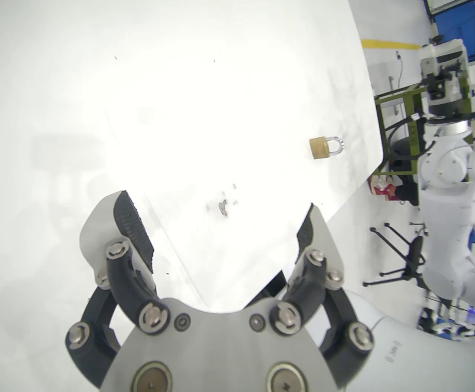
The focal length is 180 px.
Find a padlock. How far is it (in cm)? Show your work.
Pixel: (319, 146)
Opposite edges: (325, 136), (329, 156)
Apparent size = √((329 − 325)² + (156 − 136)²) = 20 px
Actual size ≈ 4.2 cm
Distance from the camera = focal length × actual size ÷ apparent size = 180 × 4.2 ÷ 20 = 37.8 cm
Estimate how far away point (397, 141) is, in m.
2.018
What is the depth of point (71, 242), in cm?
18.4
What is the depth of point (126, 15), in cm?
19.3
